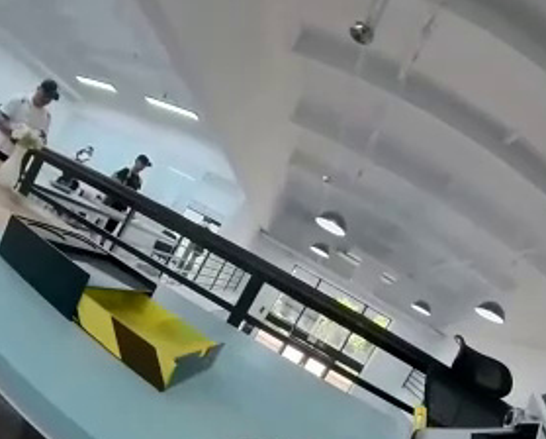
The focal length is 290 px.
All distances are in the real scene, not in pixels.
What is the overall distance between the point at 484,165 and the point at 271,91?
113.15 inches

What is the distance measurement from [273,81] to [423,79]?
71.25 inches

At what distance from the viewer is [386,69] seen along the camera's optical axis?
328.7cm

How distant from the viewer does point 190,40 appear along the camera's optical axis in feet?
7.57

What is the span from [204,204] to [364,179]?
9.828 feet

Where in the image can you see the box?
[116, 314]

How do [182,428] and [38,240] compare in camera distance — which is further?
[38,240]

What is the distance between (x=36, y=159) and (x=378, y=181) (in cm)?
443.5

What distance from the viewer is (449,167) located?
3804mm

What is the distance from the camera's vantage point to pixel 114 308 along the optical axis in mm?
482

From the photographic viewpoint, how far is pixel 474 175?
3.63m

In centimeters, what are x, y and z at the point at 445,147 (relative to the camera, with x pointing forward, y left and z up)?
(362.9, -217.4, 100.2)

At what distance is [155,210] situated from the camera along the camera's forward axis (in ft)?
3.95

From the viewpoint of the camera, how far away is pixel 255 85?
3634 millimetres

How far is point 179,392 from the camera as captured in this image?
13.57 inches

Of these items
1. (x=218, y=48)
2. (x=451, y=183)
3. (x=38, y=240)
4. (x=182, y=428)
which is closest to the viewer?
(x=182, y=428)

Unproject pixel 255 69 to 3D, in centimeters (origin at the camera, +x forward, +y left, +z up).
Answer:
(340.4, 18.7, 172.5)

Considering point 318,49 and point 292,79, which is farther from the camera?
point 292,79
